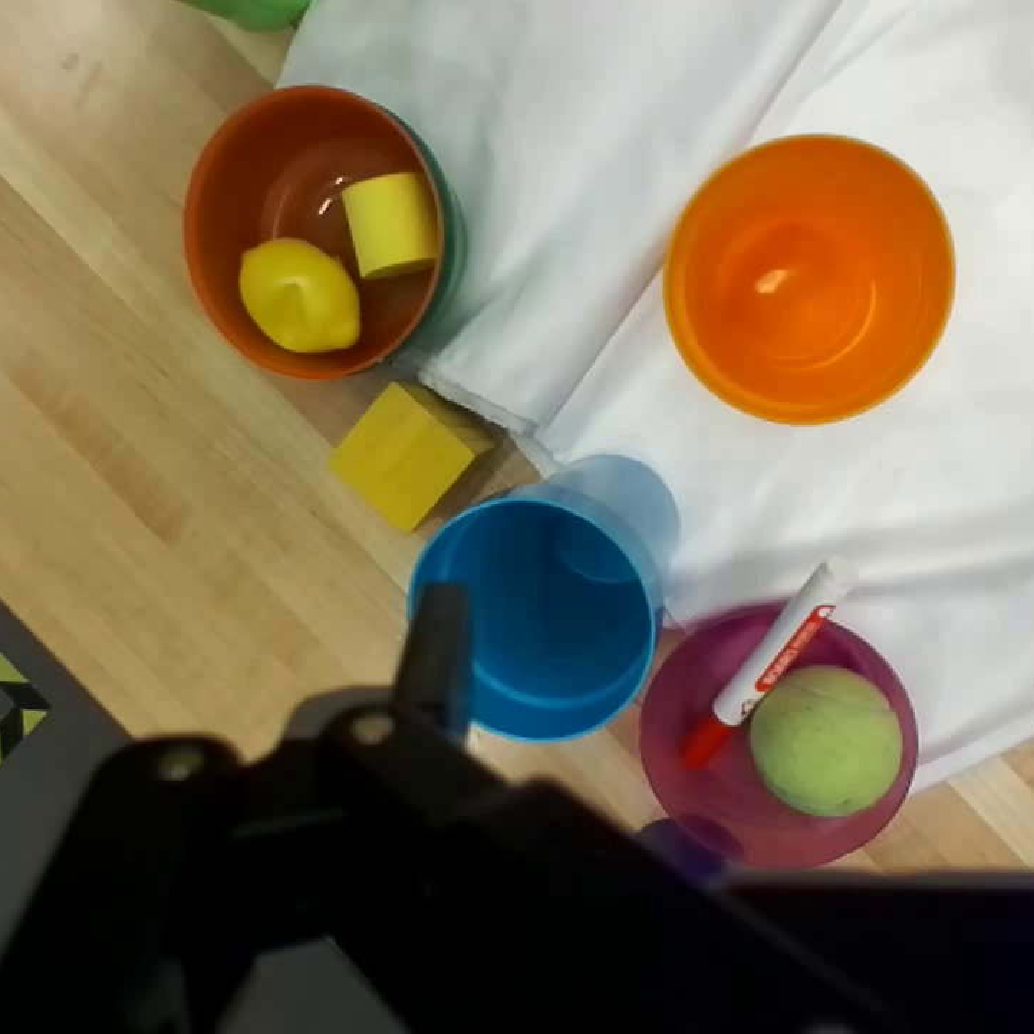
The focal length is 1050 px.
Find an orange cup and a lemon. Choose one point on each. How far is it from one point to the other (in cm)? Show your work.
Orange cup: pixel (809, 280), depth ≈ 35.6 cm
Lemon: pixel (303, 297), depth ≈ 44.9 cm
Gap across the image ≈ 19.5 cm
Depth gap = 44.9 − 35.6 = 9.3 cm
Distance = √(gap across the image² + depth gap²) = √(19.5² + 9.3²) = 21.6 cm
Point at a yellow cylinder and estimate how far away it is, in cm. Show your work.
Location: (391, 226)
Edges: (385, 176), (399, 275)
Span in pixels = √((399 − 385)² + (275 − 176)²) = 100 px
Real span ≈ 4.1 cm
Depth = focal length × real span ÷ span in pixels = 1050 × 4.1 ÷ 100 = 43.0 cm
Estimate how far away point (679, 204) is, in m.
0.460
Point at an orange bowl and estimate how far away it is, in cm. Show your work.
Location: (233, 231)
Edges: (184, 252), (445, 214)
Span in pixels = √((445 − 184)² + (252 − 214)²) = 264 px
Real span ≈ 11.6 cm
Depth = focal length × real span ÷ span in pixels = 1050 × 11.6 ÷ 264 = 46.1 cm
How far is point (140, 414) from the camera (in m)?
0.540
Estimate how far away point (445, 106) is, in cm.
47.7
